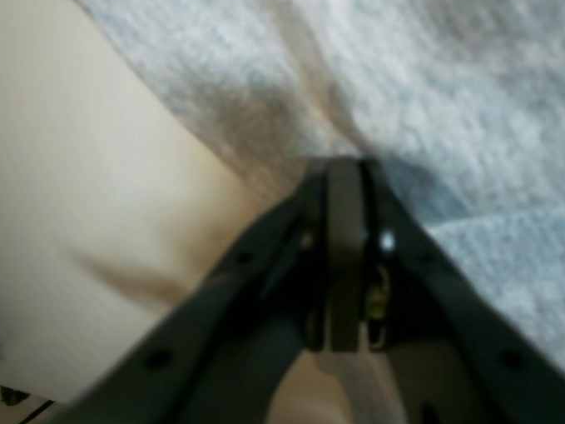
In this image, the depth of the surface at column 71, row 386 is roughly 0.433 m.
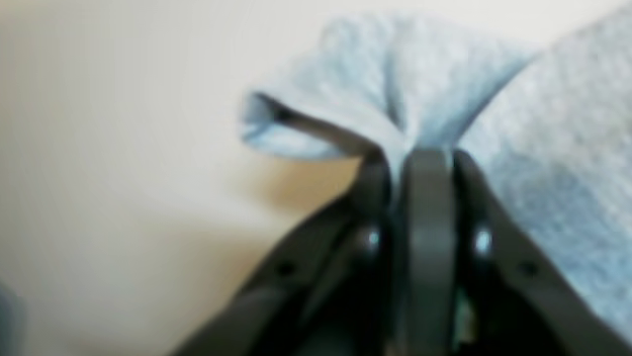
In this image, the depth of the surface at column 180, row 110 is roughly 0.282 m.
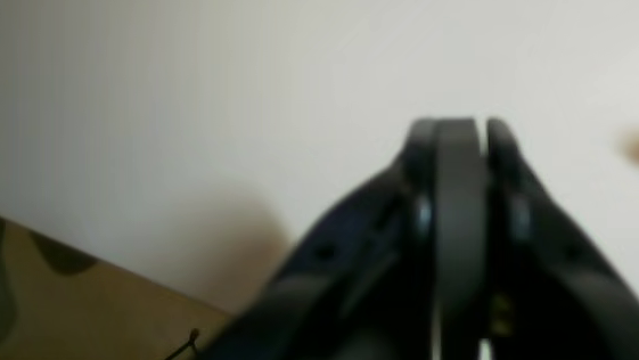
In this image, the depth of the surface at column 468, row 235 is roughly 0.095 m.
